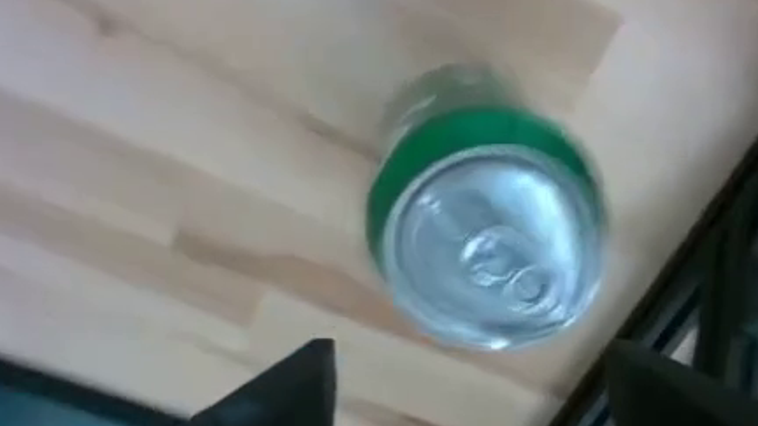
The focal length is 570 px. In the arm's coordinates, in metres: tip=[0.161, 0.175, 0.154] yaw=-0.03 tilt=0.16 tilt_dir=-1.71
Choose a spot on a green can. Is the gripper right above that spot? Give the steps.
Green can: at (485, 227)
Spot straight below the gripper: (477, 277)
Offset right in the image ≈ 0.002 m
Offset up in the image ≈ 0.012 m
Image right, in the arm's axes = (cos(yaw), sin(yaw)) = (cos(-0.03), sin(-0.03)) = (1.000, -0.030)
Image up, in the arm's axes = (-sin(yaw), cos(yaw)) = (0.030, 1.000)
Move = offset right × image right + offset up × image up = 0.002 × (1.000, -0.030) + 0.012 × (0.030, 1.000) = (0.002, 0.012) m
Goal = tip + move = (0.161, 0.175) + (0.002, 0.012) = (0.163, 0.187) m
Length of the move = √(0.002² + 0.012²) = 0.012 m
Lined up (within 0.02 m)? 0.012 < 0.02, so yes
